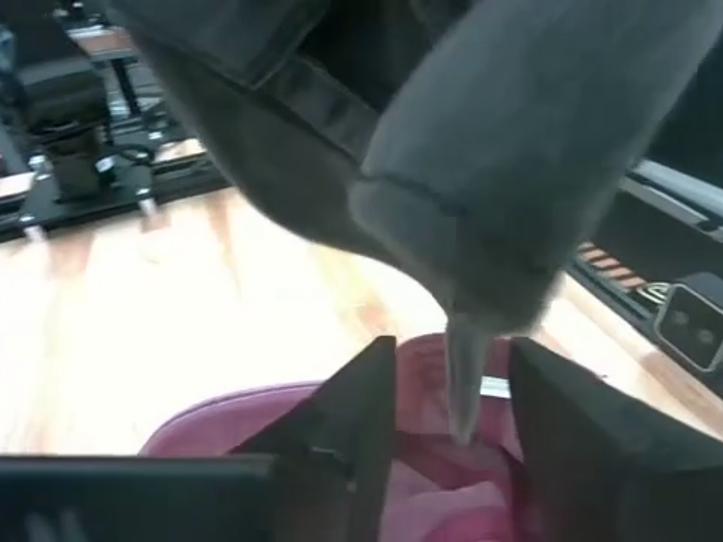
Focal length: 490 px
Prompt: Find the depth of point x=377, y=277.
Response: I'd say 404 millimetres.

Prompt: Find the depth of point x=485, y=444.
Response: I'd say 247 millimetres.

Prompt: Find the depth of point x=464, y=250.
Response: I'd say 77 millimetres.

